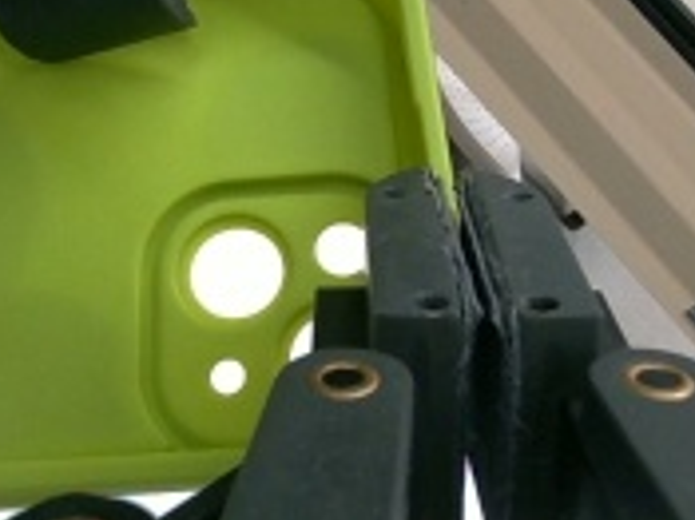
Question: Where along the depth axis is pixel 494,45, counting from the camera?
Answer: 146.7 centimetres

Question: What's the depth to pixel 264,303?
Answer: 10.0 centimetres

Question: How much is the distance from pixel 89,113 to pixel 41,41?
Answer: 1.0 centimetres

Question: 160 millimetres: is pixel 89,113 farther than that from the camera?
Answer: no

